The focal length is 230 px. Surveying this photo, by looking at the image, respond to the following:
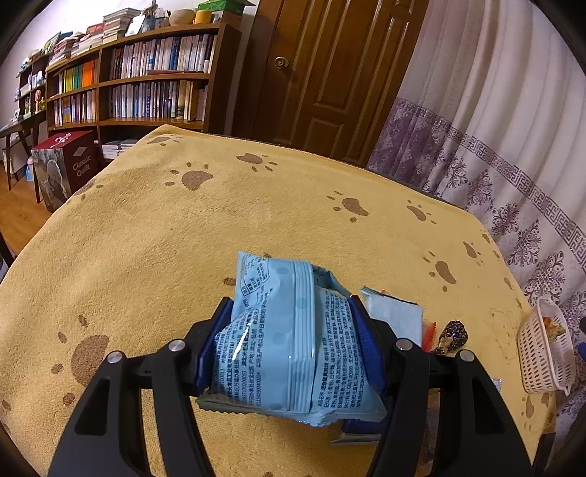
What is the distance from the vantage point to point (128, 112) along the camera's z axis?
909 millimetres

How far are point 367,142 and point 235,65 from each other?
2.774 ft

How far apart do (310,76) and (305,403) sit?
49.84 inches

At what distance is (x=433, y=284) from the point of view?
9.69 inches

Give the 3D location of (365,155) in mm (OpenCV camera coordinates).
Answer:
(419, -479, 1212)

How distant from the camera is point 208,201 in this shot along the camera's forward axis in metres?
0.241

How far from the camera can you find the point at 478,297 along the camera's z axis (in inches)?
9.79

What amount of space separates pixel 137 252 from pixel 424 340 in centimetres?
26.7

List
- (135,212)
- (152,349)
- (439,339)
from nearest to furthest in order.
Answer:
(152,349) → (439,339) → (135,212)

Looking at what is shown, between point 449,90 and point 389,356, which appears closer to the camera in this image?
point 389,356

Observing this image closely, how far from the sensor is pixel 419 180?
83.9 centimetres

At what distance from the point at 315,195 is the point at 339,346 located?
0.841 ft

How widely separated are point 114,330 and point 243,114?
1.265 meters

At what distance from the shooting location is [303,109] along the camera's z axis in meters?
1.076

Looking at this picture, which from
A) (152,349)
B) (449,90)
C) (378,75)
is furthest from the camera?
(378,75)

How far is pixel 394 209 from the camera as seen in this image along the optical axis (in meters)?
0.350

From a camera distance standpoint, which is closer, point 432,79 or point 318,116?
point 432,79

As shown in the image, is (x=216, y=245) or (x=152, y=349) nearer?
(x=152, y=349)

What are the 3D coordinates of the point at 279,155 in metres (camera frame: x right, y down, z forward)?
(-0.024, -0.145, 0.382)

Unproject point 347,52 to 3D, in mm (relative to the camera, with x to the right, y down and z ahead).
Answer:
(280, -951, 844)

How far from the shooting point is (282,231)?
24.4 cm

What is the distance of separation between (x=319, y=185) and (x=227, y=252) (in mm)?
195

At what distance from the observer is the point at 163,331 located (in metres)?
0.133
